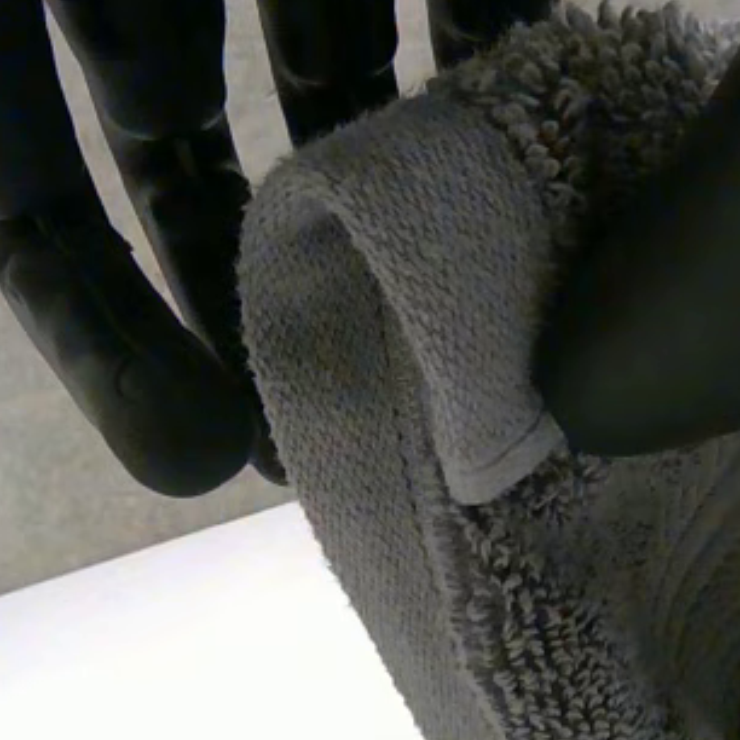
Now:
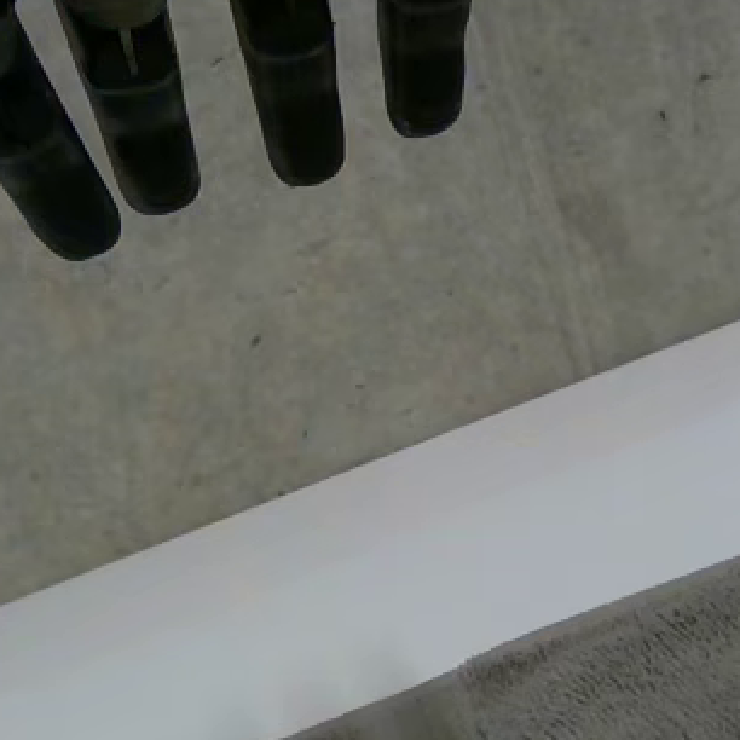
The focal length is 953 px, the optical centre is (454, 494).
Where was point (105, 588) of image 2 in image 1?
[144, 574]
